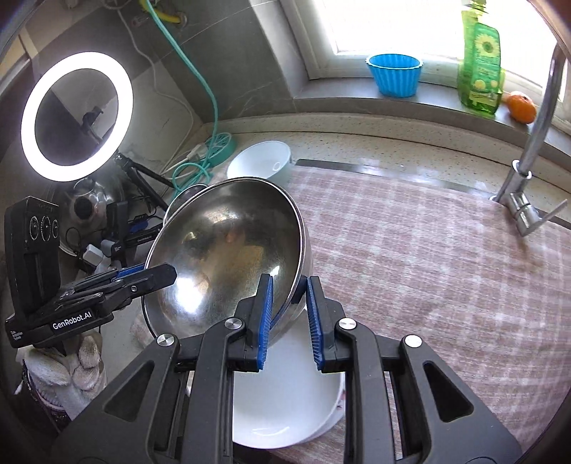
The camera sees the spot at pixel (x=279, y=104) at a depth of 18.4 inches.
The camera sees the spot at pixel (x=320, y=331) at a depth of 3.0 inches.
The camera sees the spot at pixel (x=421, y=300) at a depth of 8.2 inches.
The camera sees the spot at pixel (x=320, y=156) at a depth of 17.1 inches.
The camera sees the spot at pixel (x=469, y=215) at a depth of 9.2 inches.
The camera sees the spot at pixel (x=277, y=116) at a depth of 19.4 inches.
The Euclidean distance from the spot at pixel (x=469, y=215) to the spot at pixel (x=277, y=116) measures 18.1 inches.
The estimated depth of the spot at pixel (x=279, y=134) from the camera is 20.6 inches.
